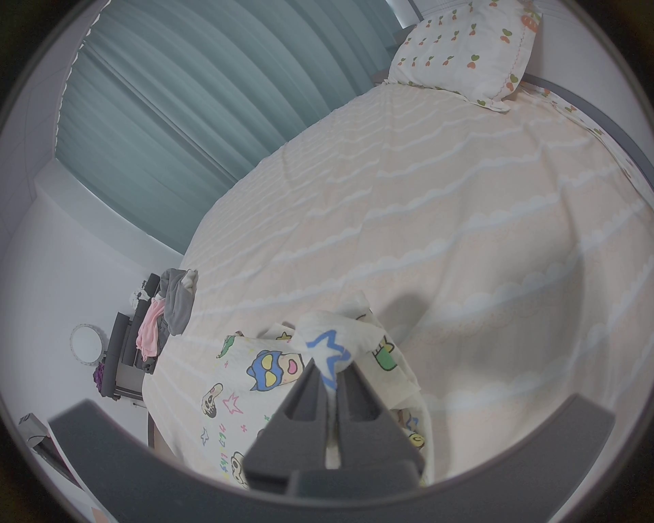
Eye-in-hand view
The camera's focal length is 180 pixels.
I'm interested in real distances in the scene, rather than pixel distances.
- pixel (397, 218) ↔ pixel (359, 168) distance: 17cm
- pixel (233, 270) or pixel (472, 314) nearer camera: pixel (472, 314)
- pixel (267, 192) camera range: 57cm
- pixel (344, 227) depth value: 26cm
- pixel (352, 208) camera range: 28cm
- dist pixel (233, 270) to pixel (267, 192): 30cm
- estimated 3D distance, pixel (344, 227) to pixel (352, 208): 4cm
